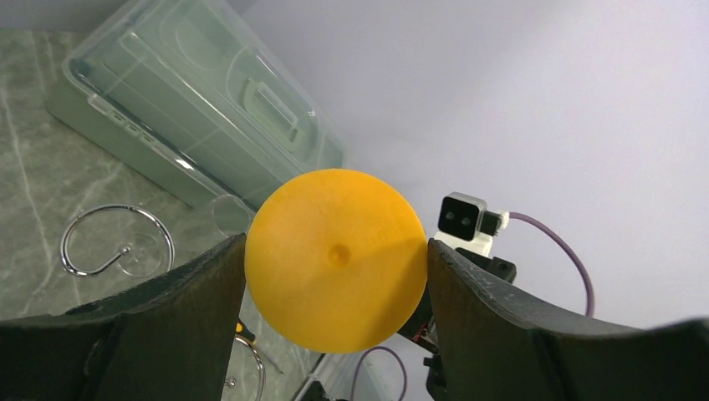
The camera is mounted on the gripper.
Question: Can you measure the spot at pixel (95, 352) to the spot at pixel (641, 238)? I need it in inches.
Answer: Roughly 29.2 in in a straight line.

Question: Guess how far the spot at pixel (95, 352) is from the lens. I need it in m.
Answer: That's 0.060 m.

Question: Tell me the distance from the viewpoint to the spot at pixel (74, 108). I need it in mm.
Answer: Its depth is about 447 mm.

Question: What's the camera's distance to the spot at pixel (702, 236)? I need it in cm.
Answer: 55.4 cm, roughly.

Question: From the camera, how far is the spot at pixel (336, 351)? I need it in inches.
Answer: 5.4 in.

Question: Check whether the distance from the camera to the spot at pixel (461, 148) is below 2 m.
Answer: Yes

